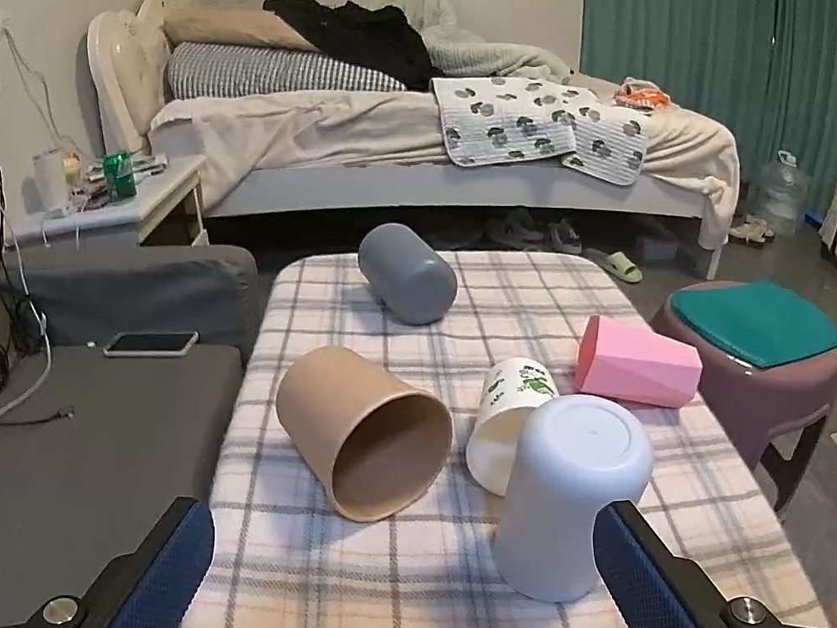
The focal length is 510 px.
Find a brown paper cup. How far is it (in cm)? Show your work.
Location: (377, 439)
Endpoints: (321, 347), (416, 499)
Span in the image = sqrt((416 - 321)**2 + (499 - 347)**2) = 179 px
Actual span ~ 11.6 cm
Depth = focal length * actual span / span in the image = 510 * 11.6 / 179 = 33.1 cm
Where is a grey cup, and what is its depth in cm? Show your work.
Location: (409, 277)
Endpoints: (381, 298), (431, 248)
Span in the image = sqrt((431 - 381)**2 + (298 - 248)**2) = 71 px
Actual span ~ 6.8 cm
Depth = focal length * actual span / span in the image = 510 * 6.8 / 71 = 48.8 cm
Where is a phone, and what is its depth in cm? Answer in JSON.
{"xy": [132, 345], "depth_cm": 80.3}
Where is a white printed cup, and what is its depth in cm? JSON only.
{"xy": [515, 385], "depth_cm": 32.3}
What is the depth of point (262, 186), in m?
1.438
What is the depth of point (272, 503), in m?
0.317
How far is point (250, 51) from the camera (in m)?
1.432
